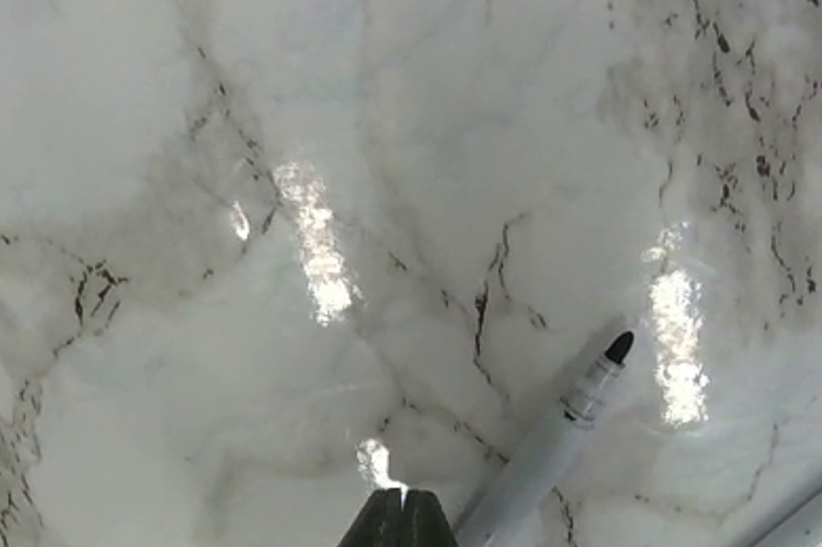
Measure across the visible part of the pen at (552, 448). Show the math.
True size ≈ 1.0 cm
Edges: (530, 431), (572, 464)
Size in the image = sqrt((572 - 530)^2 + (464 - 431)^2) = 53 px
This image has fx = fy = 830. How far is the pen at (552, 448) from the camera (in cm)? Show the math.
Depth = focal length * true size / size in the image = 830 * 1.0 / 53 = 15.7 cm
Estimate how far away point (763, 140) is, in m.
0.127
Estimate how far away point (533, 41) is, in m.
0.123
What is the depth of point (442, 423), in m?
0.153
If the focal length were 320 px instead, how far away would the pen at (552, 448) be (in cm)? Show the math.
Depth = focal length * true size / size in the image = 320 * 1.0 / 53 = 6.0 cm
